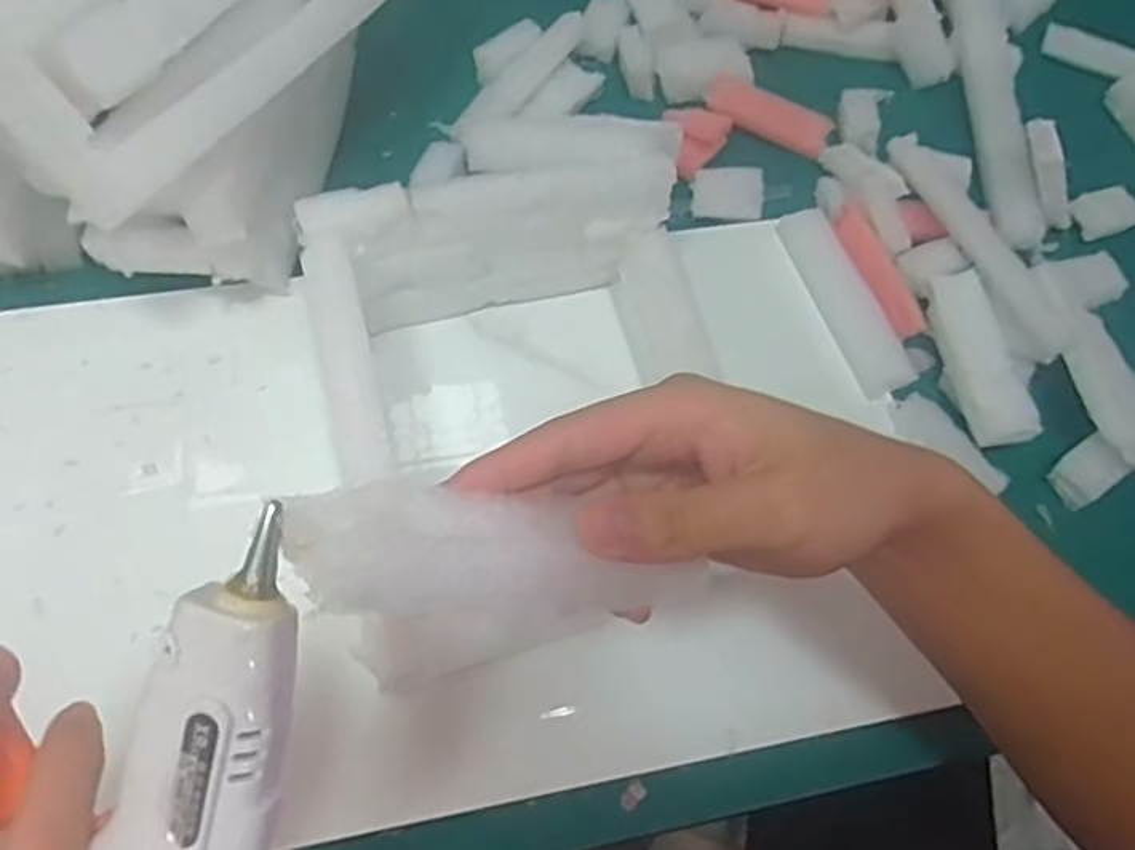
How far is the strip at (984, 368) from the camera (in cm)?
49.9
